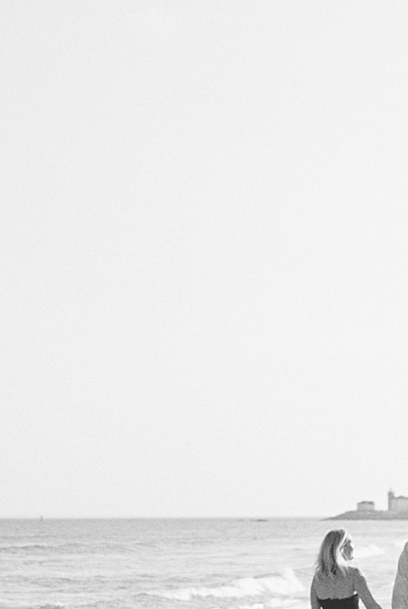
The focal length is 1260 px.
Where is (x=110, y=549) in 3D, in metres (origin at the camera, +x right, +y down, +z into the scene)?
(-5.39, 14.04, 73.99)

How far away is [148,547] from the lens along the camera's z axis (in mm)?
81432

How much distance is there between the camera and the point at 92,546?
78.9 meters

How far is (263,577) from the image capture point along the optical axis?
4503 cm

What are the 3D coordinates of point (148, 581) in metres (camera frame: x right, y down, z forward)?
(-1.85, 9.17, 42.96)

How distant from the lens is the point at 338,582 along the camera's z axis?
31.1 feet

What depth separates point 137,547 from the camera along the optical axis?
3163 inches

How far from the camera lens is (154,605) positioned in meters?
33.6

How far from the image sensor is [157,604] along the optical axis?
3409cm

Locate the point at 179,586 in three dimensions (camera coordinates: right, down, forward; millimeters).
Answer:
(-797, 8748, 40278)

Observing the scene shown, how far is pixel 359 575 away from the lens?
9.66m

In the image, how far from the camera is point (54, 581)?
42.8 metres
